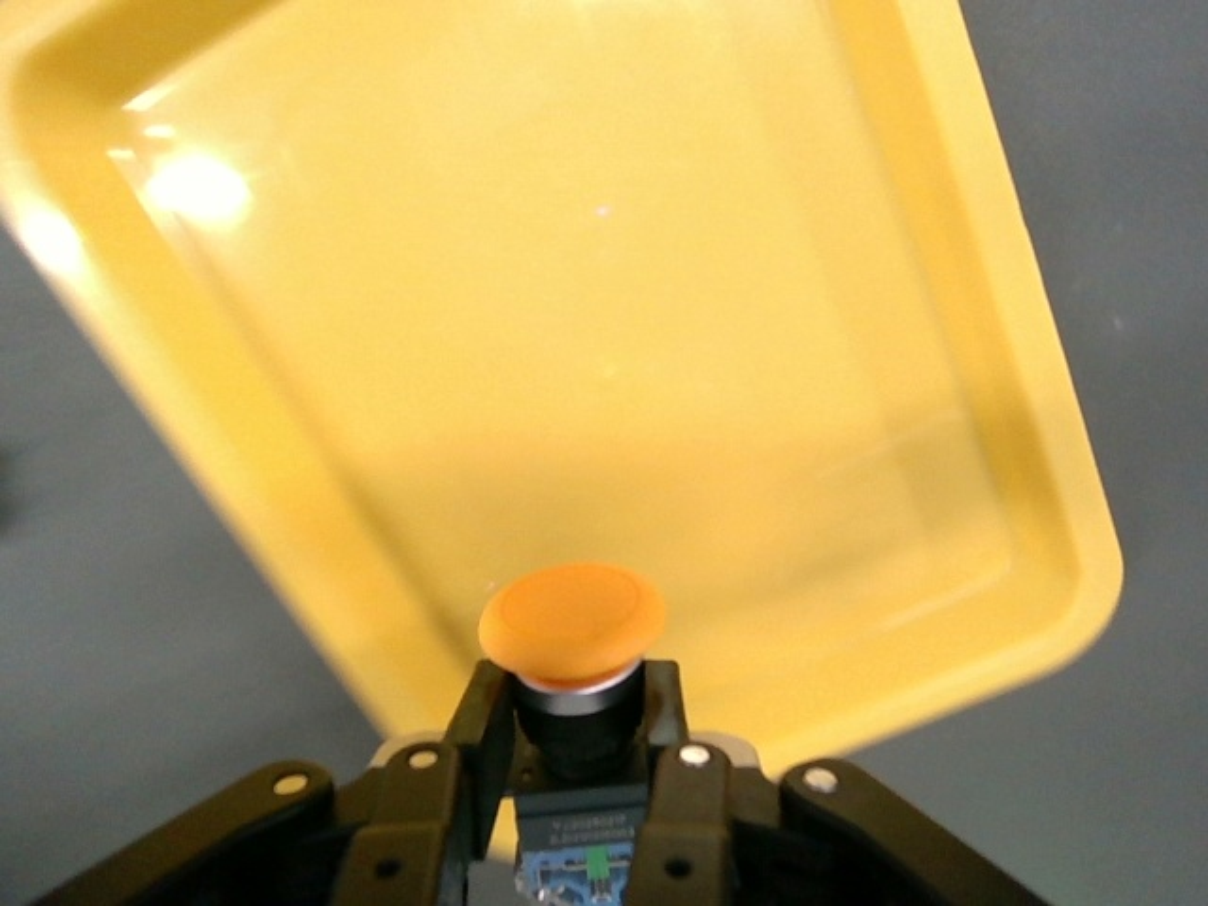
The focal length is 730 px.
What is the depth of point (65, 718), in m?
0.308
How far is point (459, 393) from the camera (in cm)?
25.9
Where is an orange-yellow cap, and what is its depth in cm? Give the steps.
Pixel: (572, 623)
Edges: (480, 625), (663, 625)
Size in pixels = 663 − 480 = 183 px
Actual size ≈ 3.8 cm
Depth = focal length × actual size ÷ size in pixels = 730 × 3.8 ÷ 183 = 15.2 cm
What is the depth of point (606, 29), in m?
0.222
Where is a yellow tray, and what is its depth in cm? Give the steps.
Pixel: (480, 291)
Edges: (127, 383), (1069, 383)
Size in pixels = 1069 − 127 = 942 px
Actual size ≈ 30.0 cm
Depth = focal length × actual size ÷ size in pixels = 730 × 30.0 ÷ 942 = 23.2 cm
